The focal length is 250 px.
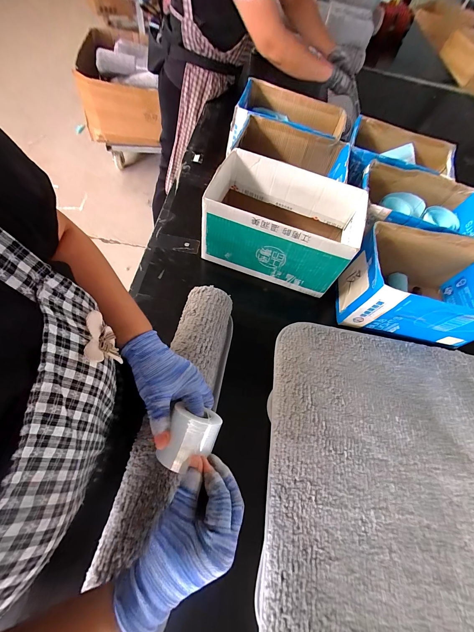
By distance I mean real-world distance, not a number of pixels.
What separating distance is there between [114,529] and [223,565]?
158mm

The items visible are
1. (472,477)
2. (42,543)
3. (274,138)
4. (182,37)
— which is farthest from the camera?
(182,37)

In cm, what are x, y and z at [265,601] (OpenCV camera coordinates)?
(3.8, 37.7, 33.3)

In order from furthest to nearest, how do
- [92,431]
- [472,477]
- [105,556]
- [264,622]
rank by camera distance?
[472,477], [264,622], [105,556], [92,431]

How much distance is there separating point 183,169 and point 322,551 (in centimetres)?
88.7

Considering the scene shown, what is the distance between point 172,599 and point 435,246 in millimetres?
687

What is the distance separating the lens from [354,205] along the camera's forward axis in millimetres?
539

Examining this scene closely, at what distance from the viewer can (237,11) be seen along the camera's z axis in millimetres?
717

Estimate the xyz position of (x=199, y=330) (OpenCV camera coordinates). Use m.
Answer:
(-0.063, 0.023, 0.423)

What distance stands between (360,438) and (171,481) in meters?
0.30

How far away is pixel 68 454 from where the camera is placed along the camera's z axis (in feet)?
0.65

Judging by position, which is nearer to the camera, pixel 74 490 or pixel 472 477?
pixel 74 490

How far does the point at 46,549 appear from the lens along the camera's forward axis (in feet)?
0.58

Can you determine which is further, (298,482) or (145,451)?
(298,482)

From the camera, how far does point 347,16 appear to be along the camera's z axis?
94.8cm

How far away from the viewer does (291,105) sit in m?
0.69

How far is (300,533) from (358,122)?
0.90 metres

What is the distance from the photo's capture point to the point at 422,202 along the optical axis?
63.5cm

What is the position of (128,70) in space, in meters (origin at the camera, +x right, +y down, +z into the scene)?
(-0.690, -1.571, 1.611)

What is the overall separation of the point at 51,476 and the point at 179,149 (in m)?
1.19

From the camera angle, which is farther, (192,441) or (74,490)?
(192,441)

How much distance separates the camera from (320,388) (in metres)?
0.45

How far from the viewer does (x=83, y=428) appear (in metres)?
0.22
